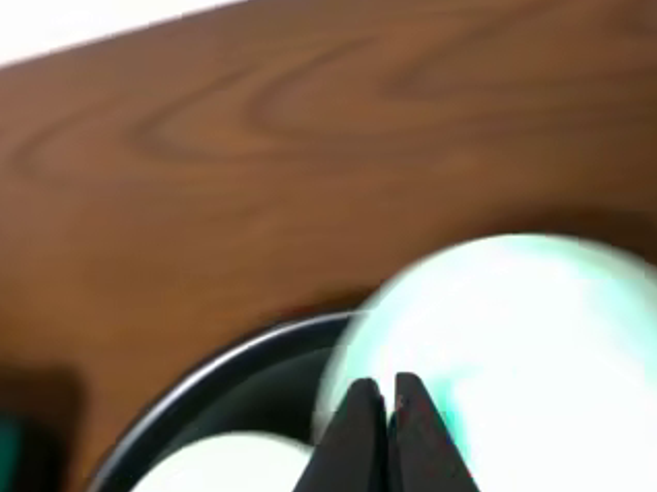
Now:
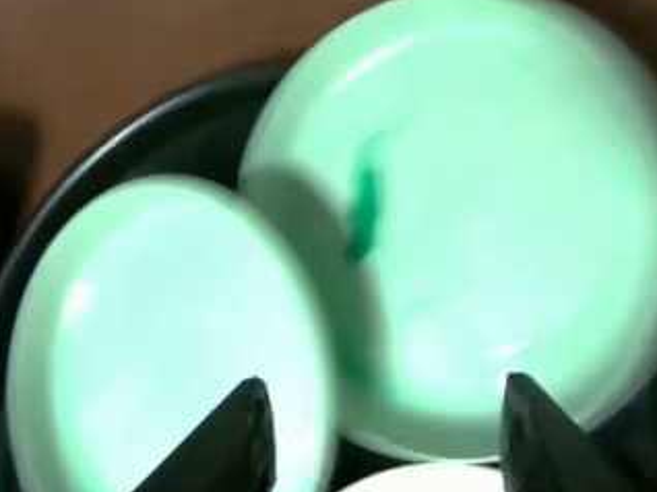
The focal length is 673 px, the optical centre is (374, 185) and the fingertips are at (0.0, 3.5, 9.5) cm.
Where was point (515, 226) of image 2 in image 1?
[607, 458]
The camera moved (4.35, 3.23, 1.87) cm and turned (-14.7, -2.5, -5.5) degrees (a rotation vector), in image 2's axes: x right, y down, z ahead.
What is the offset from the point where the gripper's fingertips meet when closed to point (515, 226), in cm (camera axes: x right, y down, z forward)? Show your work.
Match in image 1: (607, 458)
Lens distortion: small
Without the rotation = (607, 458) rotated by (14.7, 2.5, 5.5) degrees = (605, 296)
Shift in x = 605 − 515 = 90 px
Pixels from centre = 605 − 374 = 231 px
Depth = (focal length × move right − pixels from centre × move ahead) / shift = (673 × 4.35 − 231 × 1.87) / 90 = (2927.55 − 431.97) / 90 = 2495.58 / 90 = 27.7 cm
Right of the camera = (x − centre x) × depth / focal length = (515 − 374) × 27.7 / 673 = 5.8 cm
Down from the camera = (y − centre y) × depth / focal length = (226 − 185) × 27.7 / 673 = 1.7 cm
From the fingertips = (right, down, depth) − fingertips = (5.8, 1.7, 27.7) − (0.0, 3.5, 9.5) = (5.8, -1.8, 18.2) cm
Would the fingertips close on that exact spot? no
